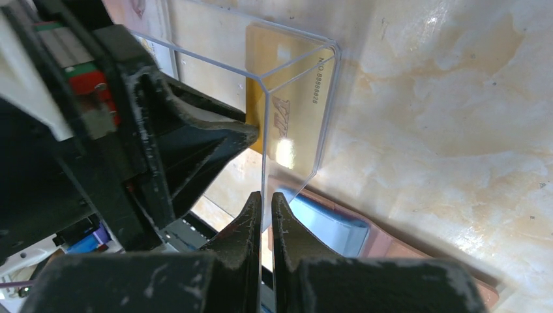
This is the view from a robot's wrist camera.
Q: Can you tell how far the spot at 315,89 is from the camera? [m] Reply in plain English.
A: The spot at 315,89 appears at a camera distance of 0.16 metres.
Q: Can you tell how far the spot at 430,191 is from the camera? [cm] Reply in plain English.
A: Measured from the camera, the spot at 430,191 is 15 centimetres away.
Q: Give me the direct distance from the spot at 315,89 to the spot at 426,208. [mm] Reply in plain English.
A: The direct distance between the spot at 315,89 and the spot at 426,208 works out to 92 millimetres.
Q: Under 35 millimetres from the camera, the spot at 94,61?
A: no
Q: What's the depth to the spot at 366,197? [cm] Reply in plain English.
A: The distance from the camera to the spot at 366,197 is 18 centimetres.
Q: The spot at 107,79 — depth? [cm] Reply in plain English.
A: In this image, the depth of the spot at 107,79 is roughly 8 centimetres.
